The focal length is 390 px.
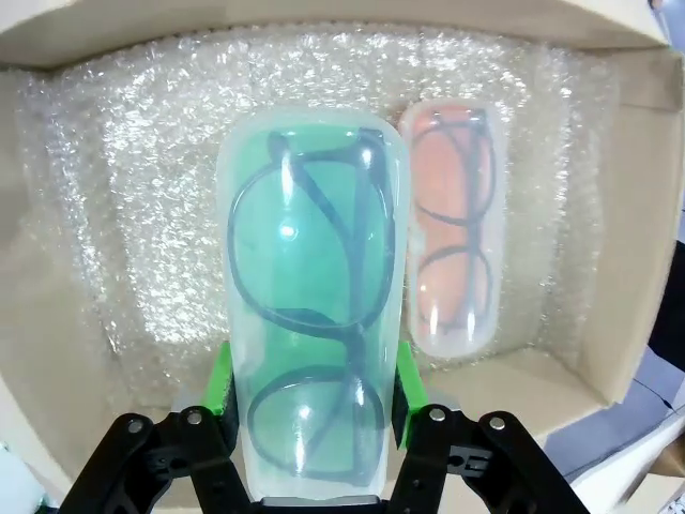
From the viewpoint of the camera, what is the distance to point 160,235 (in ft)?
0.692

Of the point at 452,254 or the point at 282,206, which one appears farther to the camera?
the point at 452,254

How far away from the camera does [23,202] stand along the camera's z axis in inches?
5.84

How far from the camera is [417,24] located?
182 mm

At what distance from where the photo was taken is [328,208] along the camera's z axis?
4.18 inches

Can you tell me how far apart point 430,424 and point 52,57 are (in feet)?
0.740

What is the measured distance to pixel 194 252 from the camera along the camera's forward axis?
0.220 m

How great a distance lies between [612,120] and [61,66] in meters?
0.334

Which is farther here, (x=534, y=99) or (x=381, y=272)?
(x=534, y=99)

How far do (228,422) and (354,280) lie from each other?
0.057 metres

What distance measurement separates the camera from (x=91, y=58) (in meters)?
0.154

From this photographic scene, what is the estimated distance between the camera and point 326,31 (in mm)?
177

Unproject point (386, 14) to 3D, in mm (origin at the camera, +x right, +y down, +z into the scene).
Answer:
(22, -125, 165)

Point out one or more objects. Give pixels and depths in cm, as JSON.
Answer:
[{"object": "mint green case", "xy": [313, 289], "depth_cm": 10.9}, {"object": "cardboard box", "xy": [637, 215], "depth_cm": 19.9}, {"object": "pale pink case", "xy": [455, 247], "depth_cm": 22.6}]

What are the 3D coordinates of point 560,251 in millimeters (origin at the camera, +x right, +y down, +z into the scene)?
(161, -10, 258)

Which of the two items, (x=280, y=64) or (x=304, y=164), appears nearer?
(x=304, y=164)

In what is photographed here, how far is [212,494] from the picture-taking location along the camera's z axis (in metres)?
0.070

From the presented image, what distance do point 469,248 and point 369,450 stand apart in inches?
5.69
